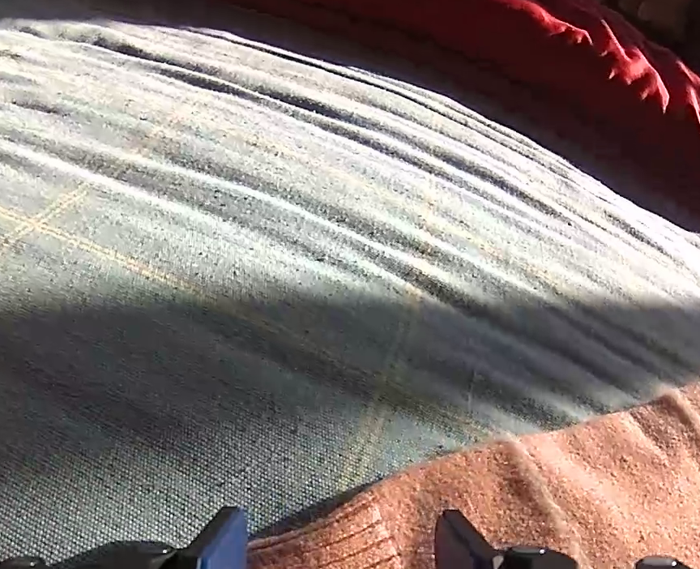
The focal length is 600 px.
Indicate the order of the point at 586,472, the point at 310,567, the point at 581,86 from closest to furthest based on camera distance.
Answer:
the point at 310,567, the point at 586,472, the point at 581,86

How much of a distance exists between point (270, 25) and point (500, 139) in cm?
26.4

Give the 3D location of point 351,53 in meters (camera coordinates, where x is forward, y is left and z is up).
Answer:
(0.572, -0.002, 0.231)

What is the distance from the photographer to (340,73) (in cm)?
51.5

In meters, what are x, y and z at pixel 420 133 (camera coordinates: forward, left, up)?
(0.455, -0.054, 0.117)

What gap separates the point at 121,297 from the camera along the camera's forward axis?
0.716ft

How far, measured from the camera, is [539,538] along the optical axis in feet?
0.59

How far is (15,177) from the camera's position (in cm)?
26.1

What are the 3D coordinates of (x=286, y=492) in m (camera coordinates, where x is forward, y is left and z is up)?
(0.178, 0.020, -0.064)

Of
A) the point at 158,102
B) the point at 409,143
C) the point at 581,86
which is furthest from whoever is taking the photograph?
the point at 581,86

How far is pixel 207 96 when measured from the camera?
1.306ft

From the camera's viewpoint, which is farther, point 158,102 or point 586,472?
point 158,102

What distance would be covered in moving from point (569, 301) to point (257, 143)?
0.675 feet

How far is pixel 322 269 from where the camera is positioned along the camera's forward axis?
0.28m

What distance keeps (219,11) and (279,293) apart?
18.07 inches

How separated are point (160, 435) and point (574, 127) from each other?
1.909 feet

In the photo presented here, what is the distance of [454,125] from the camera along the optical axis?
49.6cm

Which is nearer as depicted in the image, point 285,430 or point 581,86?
point 285,430

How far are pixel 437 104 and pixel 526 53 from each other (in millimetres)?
169

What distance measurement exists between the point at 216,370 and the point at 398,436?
6.9 cm

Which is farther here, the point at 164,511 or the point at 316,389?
the point at 316,389

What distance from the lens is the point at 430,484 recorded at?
188 millimetres

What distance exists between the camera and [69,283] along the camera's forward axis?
0.705ft
